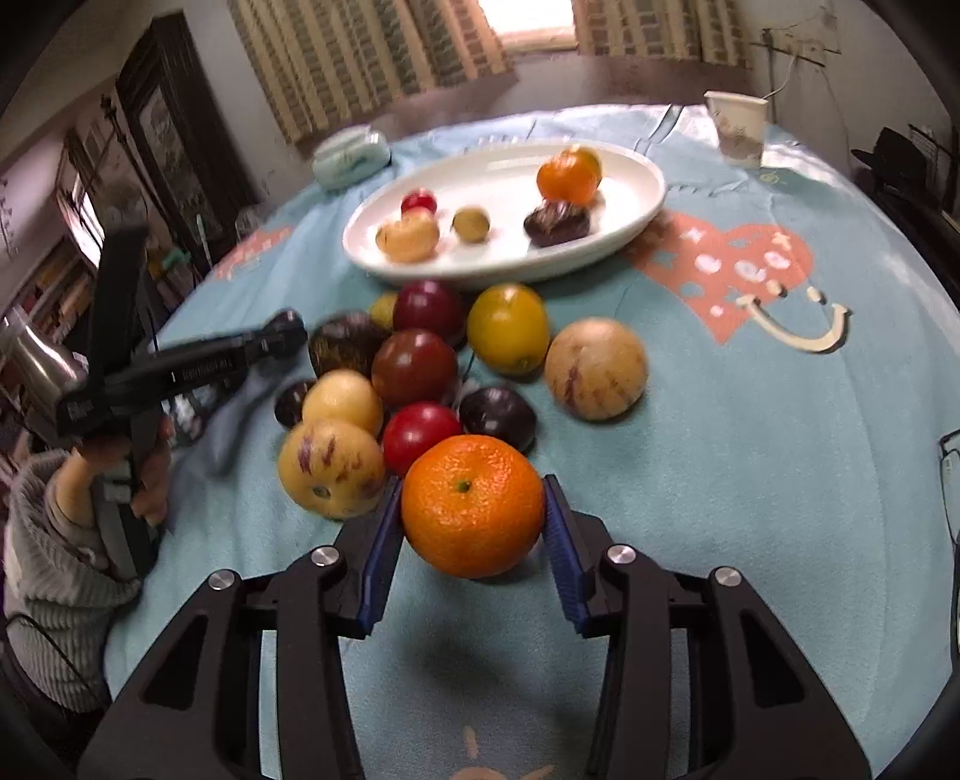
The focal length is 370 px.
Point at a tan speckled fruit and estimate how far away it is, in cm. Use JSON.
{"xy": [594, 369], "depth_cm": 12.9}
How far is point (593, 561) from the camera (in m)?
0.074
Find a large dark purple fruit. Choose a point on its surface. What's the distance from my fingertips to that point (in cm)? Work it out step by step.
Where the fingertips would meet: pixel (478, 493), depth: about 12.9 cm
Large dark purple fruit: pixel (498, 413), depth: about 13.8 cm
Ahead = object depth - fingertip depth = 13.8 - 12.9 = 0.9 cm
Right of the fingertips: about 0.8 cm
Down from the fingertips: about -2.9 cm
Straight-line distance = sqrt(ahead^2 + right^2 + down^2) = sqrt(0.9^2 + 0.8^2 + (-2.9)^2) = 3.1 cm
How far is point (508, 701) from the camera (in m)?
0.088
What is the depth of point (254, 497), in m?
0.167
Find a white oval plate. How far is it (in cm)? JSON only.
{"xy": [495, 180], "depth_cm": 32.8}
